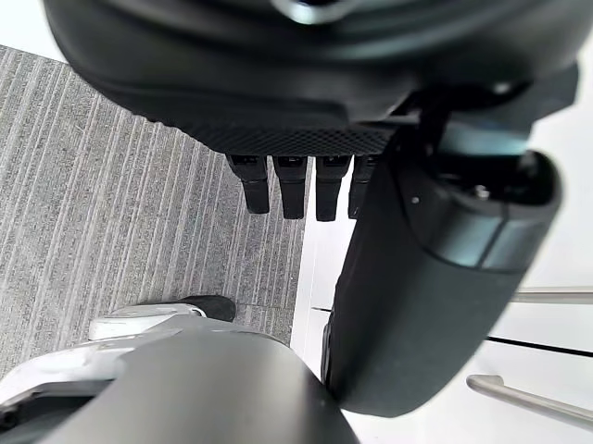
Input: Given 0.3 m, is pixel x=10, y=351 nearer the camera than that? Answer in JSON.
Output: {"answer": false}
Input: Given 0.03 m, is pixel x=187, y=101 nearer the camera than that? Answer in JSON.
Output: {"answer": false}
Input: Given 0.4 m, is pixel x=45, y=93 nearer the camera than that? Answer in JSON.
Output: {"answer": false}
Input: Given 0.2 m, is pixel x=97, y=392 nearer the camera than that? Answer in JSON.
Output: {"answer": true}
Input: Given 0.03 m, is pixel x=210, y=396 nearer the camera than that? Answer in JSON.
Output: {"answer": false}
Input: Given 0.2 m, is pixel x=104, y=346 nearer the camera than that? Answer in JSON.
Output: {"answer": true}
